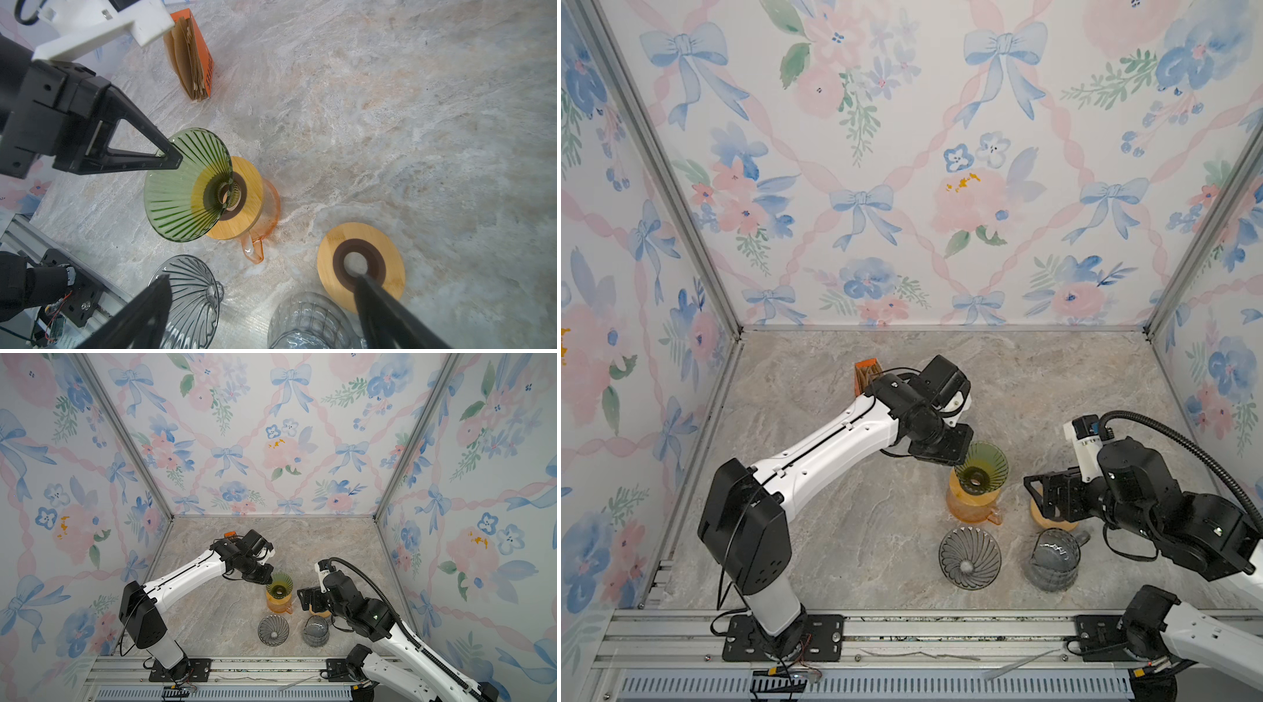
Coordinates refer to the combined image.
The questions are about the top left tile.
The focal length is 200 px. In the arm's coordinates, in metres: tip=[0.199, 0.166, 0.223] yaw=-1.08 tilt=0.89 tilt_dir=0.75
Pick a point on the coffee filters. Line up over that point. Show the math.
Coffee filters: at (184, 57)
Spot straight below the gripper: (305, 268)
Offset right in the image ≈ -0.207 m
Offset up in the image ≈ 0.370 m
Image right, in the arm's axes = (cos(yaw), sin(yaw)) = (cos(-1.08), sin(-1.08)) = (0.471, -0.882)
Image up, in the arm's axes = (-sin(yaw), cos(yaw)) = (0.882, 0.471)
Move = offset right * image right + offset up * image up = -0.207 * (0.471, -0.882) + 0.370 * (0.882, 0.471) = (0.229, 0.357) m
Target = tip + move = (0.199, 0.166) + (0.229, 0.357) = (0.428, 0.523) m
Distance to move = sqrt(0.229^2 + 0.357^2) = 0.424 m
Lined up to begin with (within 0.02 m)? 0.424 >= 0.02, so no
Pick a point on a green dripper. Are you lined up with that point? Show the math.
Green dripper: at (171, 200)
Spot straight below the gripper: (305, 268)
Offset right in the image ≈ -0.114 m
Offset up in the image ≈ 0.064 m
Image right, in the arm's axes = (cos(yaw), sin(yaw)) = (cos(-1.08), sin(-1.08)) = (0.471, -0.882)
Image up, in the arm's axes = (-sin(yaw), cos(yaw)) = (0.882, 0.471)
Move = offset right * image right + offset up * image up = -0.114 * (0.471, -0.882) + 0.064 * (0.882, 0.471) = (0.003, 0.131) m
Target = tip + move = (0.199, 0.166) + (0.003, 0.131) = (0.202, 0.297) m
Distance to move = sqrt(0.003^2 + 0.131^2) = 0.131 m
Lined up (within 0.02 m)? 0.131 >= 0.02, so no
